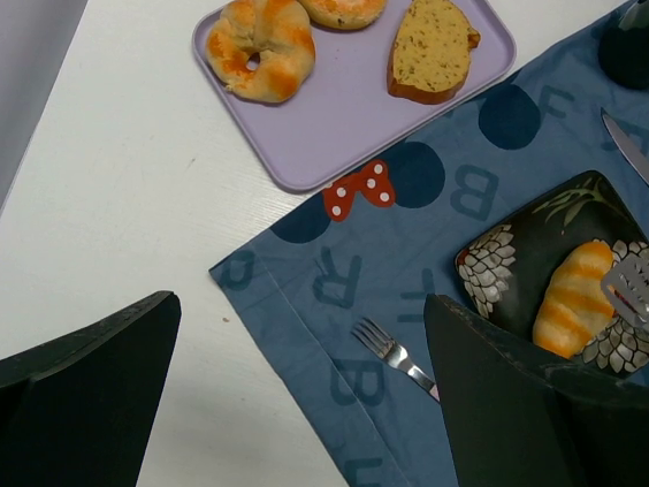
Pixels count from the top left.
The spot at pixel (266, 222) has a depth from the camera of 0.47 m.
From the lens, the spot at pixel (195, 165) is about 0.47 m away.
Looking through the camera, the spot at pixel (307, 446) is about 0.44 m away.
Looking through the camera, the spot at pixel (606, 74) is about 0.52 m away.
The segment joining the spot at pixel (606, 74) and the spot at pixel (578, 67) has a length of 0.03 m.
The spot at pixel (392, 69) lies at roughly 0.48 m from the camera.
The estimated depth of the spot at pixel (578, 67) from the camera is 0.51 m.
